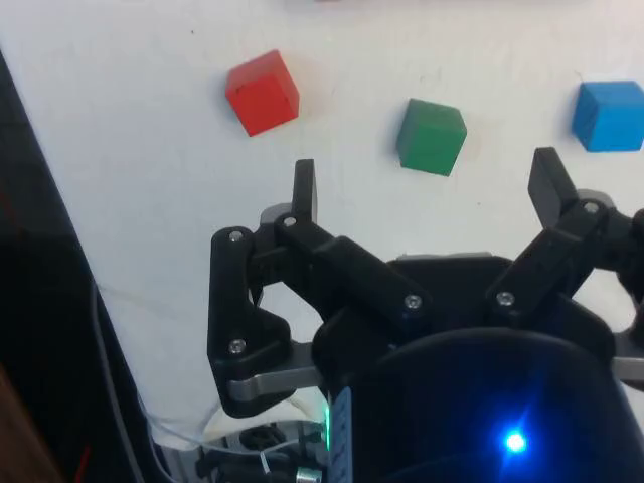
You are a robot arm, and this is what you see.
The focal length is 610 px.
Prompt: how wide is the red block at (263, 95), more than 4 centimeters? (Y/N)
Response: Y.

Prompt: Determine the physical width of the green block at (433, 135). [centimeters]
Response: Approximately 6.2 centimeters.

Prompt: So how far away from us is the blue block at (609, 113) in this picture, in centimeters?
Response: Approximately 55.0 centimeters.

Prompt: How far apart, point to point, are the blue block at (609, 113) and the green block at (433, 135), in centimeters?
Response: Approximately 15.6 centimeters.

